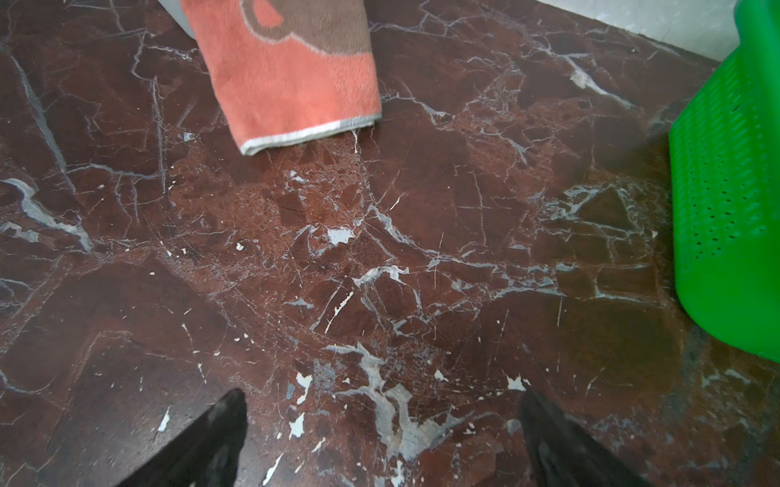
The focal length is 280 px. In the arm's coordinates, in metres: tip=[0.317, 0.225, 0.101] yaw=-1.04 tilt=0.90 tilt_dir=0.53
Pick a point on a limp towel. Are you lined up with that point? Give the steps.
Limp towel: pixel (288, 58)
Going straight down, the gripper lands at: (377, 392)
Gap right in the picture: about -0.070 m
Gap up in the picture: about 0.230 m
Picture right, in the arm's axes = (cos(yaw), sin(yaw)) = (cos(-1.04), sin(-1.04)) = (0.506, -0.862)
Picture up, in the arm's axes = (-sin(yaw), cos(yaw)) = (0.862, 0.506)
Move = gap right * picture right + gap up * picture up = -0.070 * (0.506, -0.862) + 0.230 * (0.862, 0.506) = (0.163, 0.177) m
Target = tip + move = (0.317, 0.225) + (0.163, 0.177) = (0.480, 0.402) m
Distance to move = sqrt(0.163^2 + 0.177^2) = 0.241 m
Lined up (within 0.02 m)? 0.241 >= 0.02, so no
